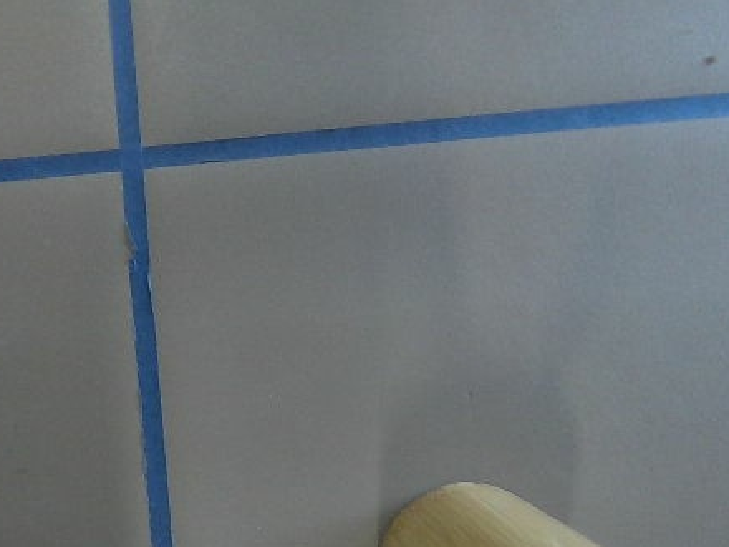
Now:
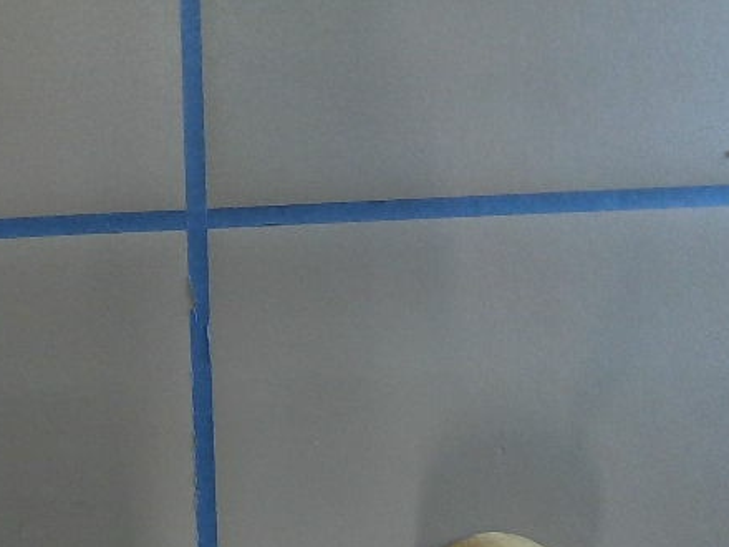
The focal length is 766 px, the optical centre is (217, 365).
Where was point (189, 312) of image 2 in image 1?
[128, 261]
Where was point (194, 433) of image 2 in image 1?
[139, 391]
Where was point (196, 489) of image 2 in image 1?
[144, 451]
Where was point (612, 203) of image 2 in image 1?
[582, 120]
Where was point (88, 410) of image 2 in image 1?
[25, 371]
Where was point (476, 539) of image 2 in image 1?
[443, 491]
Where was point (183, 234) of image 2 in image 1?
[117, 176]
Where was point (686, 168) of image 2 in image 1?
[663, 78]
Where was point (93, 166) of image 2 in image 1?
[16, 105]
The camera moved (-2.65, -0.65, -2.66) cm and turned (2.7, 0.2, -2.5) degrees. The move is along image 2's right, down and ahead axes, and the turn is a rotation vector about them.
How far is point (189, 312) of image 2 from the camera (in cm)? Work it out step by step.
Match in image 1: (128, 261)
Lens distortion: small
With the camera's turn undone = (128, 261) rotated by (-2.7, -0.2, 2.5) degrees = (130, 294)
Shift in x = 130 − 189 = -59 px
Pixels from centre = 130 − 217 = -87 px
Depth = (focal length × move right − pixels from centre × move ahead) / shift = (766 × (-2.65) − (-87) × (-2.66)) / (-59) = (-2029.9 − 231.42) / (-59) = -2261.32 / (-59) = 38.3 cm
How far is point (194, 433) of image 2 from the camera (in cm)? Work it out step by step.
Match in image 1: (139, 391)
Lens distortion: small
With the camera's turn undone = (139, 391) rotated by (-2.7, -0.2, 2.5) degrees = (134, 424)
Shift in x = 134 − 194 = -60 px
Pixels from centre = 134 − 217 = -83 px
Depth = (focal length × move right − pixels from centre × move ahead) / shift = (766 × (-2.65) − (-83) × (-2.66)) / (-60) = (-2029.9 − 220.78) / (-60) = -2250.68 / (-60) = 37.5 cm
